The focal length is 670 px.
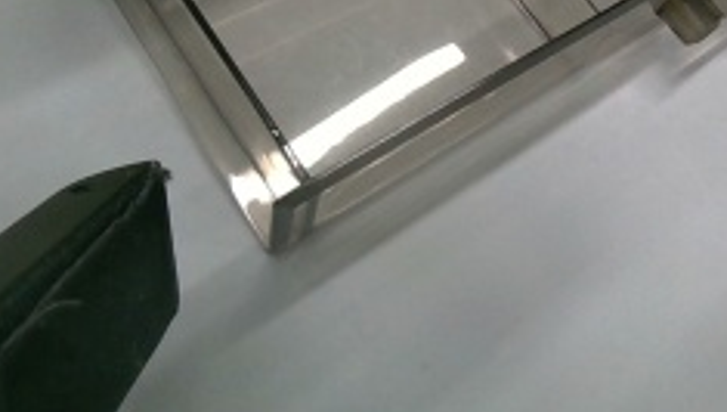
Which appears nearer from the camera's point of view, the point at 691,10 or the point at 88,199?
the point at 88,199

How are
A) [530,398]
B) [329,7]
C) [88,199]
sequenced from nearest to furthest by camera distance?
[88,199]
[530,398]
[329,7]

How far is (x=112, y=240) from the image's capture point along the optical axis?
7.6cm

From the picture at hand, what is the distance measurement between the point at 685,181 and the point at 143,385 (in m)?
0.12

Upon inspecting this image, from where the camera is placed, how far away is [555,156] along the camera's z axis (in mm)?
143

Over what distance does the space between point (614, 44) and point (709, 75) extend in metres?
0.03

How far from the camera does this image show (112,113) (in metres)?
0.13

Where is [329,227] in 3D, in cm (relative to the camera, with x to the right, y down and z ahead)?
(-0.6, 0.4, 13.2)

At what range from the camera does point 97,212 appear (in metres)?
0.07

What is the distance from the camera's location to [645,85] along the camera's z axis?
0.501ft

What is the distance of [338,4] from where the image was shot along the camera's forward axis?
0.15 metres

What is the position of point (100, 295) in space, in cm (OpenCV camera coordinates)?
(-2.7, 0.9, 7.4)

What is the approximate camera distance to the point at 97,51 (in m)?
0.14

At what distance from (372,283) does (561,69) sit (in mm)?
67

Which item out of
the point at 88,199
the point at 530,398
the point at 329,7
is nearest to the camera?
the point at 88,199

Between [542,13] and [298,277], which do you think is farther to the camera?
[542,13]

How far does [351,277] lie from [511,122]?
0.162 feet

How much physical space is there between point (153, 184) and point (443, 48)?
3.34 inches

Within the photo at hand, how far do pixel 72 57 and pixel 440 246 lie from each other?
8.2cm

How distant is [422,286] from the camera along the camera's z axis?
13.1cm

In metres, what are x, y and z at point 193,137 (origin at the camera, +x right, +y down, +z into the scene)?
(-0.033, -0.014, 0.134)

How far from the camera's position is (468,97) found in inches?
4.30

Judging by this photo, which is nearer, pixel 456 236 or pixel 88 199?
pixel 88 199
